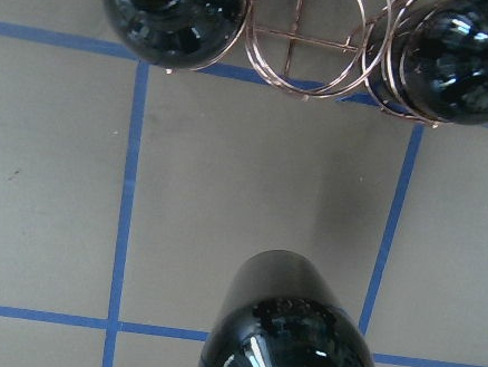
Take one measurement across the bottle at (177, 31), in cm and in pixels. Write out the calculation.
Actual size: about 6.7 cm
Endpoints: (116, 31), (240, 31)
Apparent size = 240 - 116 = 124 px
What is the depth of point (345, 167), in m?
0.45
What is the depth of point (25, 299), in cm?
47.1
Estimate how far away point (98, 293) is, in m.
0.47
